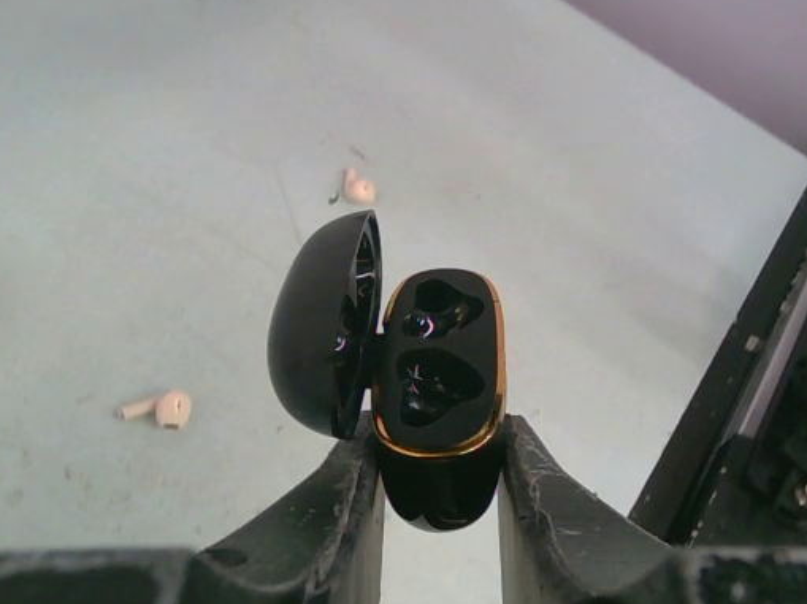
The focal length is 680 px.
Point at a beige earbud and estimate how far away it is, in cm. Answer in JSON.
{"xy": [172, 405], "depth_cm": 31.6}
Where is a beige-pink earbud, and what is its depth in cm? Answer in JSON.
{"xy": [359, 187], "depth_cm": 42.7}
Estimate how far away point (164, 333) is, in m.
0.35
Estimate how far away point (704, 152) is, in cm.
57.0
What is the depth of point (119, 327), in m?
0.34
